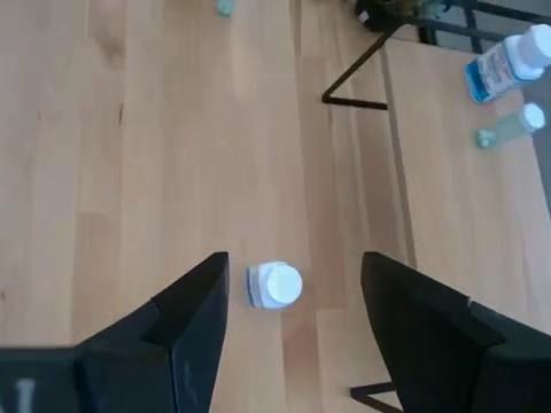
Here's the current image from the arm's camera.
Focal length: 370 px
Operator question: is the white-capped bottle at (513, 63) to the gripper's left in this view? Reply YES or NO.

NO

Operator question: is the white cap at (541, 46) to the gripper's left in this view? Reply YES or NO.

NO

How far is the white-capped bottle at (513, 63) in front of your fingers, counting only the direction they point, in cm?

around 31.1 centimetres

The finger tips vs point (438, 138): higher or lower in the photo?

lower

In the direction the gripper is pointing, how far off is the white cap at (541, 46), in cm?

around 29.3 centimetres

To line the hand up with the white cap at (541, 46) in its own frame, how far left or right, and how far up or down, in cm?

26.7 centimetres to the right and 7.3 centimetres up

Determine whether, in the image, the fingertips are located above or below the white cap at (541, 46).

below

